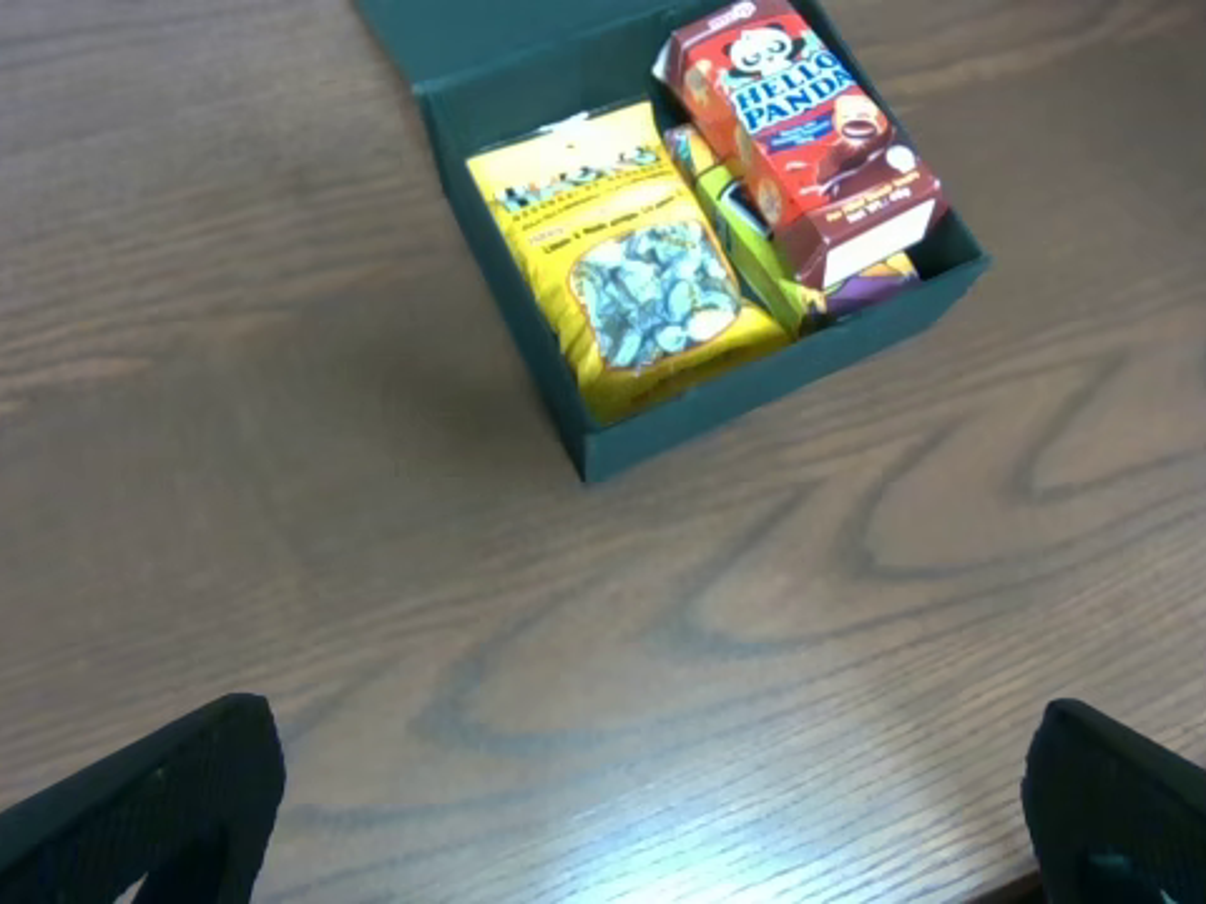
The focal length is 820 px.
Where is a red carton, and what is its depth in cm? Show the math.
Location: (845, 187)
Endpoints: (742, 174), (862, 91)
Apparent size = sqrt((862 - 742)**2 + (174 - 91)**2) = 146 px
True size ~ 6.3 cm
Depth = focal length * true size / apparent size = 820 * 6.3 / 146 = 35.4 cm
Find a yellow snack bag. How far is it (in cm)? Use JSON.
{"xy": [654, 322], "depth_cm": 39.0}
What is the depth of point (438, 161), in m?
0.416
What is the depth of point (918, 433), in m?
0.421
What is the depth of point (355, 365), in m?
0.410
